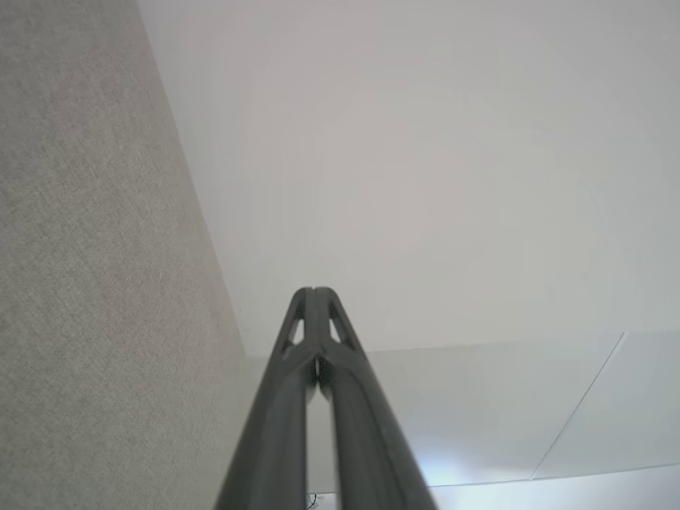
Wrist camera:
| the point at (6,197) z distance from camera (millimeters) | 147 |
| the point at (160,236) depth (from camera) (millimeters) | 292 |
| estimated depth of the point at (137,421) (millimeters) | 238 |
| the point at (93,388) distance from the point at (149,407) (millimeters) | 68 |
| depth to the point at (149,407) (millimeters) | 255 |
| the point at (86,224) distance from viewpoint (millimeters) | 199 |
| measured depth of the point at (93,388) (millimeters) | 197 |
